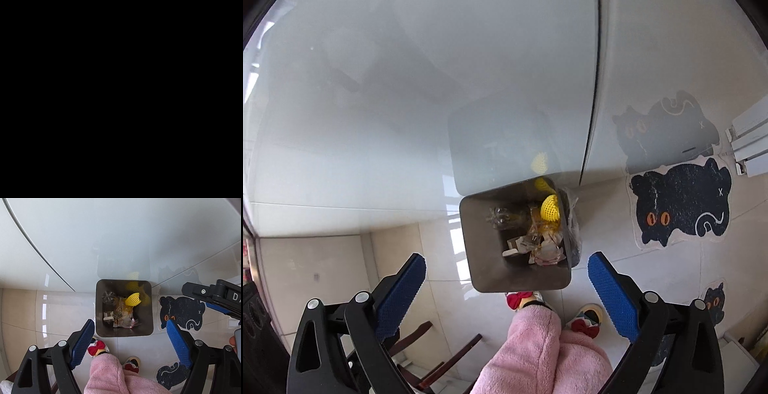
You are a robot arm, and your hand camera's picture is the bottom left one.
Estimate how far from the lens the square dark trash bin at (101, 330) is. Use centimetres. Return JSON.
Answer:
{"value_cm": 37.7}
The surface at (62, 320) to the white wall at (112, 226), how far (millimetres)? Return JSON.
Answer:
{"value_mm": 683}
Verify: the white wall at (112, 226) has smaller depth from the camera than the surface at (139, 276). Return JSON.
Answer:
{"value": true}
